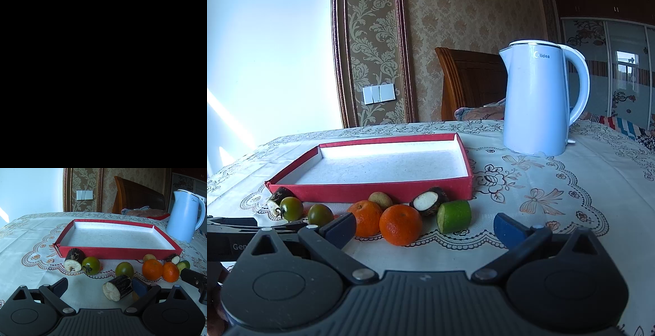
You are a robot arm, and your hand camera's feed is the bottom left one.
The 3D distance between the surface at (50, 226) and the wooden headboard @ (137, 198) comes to fifty-two inches.
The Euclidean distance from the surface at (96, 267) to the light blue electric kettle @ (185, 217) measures seventeen inches.
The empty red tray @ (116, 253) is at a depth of nine inches.
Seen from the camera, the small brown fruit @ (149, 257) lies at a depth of eight inches.
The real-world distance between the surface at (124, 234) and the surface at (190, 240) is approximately thirteen inches.
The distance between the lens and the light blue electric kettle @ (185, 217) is fourteen inches.
